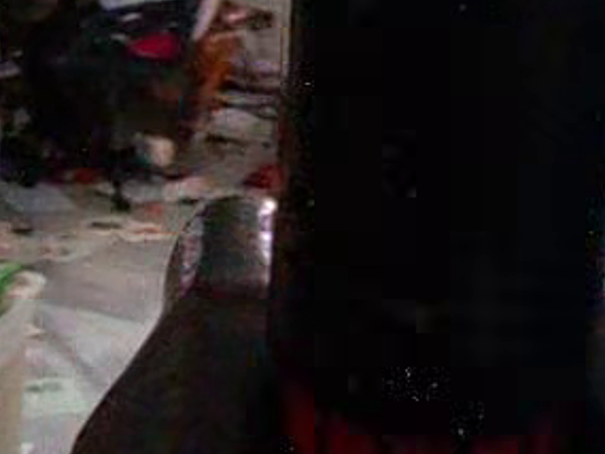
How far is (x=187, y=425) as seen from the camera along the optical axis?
0.193 feet

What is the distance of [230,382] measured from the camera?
6.3 cm

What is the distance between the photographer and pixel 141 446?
58 mm

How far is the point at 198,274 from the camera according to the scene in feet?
0.251

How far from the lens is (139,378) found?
0.221 ft

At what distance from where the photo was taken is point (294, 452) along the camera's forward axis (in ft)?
0.201

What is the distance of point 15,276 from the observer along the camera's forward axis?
1199 millimetres

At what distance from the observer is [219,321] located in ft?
0.226

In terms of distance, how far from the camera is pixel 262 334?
0.067 meters
